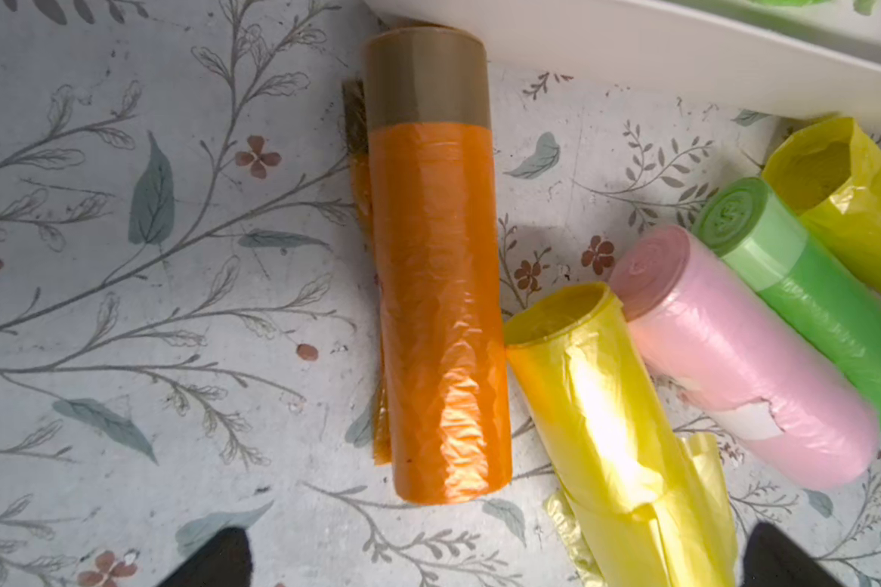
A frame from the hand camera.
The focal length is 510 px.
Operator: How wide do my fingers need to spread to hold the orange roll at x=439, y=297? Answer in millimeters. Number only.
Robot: 42
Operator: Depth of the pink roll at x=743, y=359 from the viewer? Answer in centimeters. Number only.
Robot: 19.7
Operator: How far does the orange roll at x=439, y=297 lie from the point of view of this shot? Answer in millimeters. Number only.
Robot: 165
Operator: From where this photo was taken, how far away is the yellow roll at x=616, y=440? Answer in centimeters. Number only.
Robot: 17.8
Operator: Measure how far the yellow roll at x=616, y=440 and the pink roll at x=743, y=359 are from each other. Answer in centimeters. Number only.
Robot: 6.1
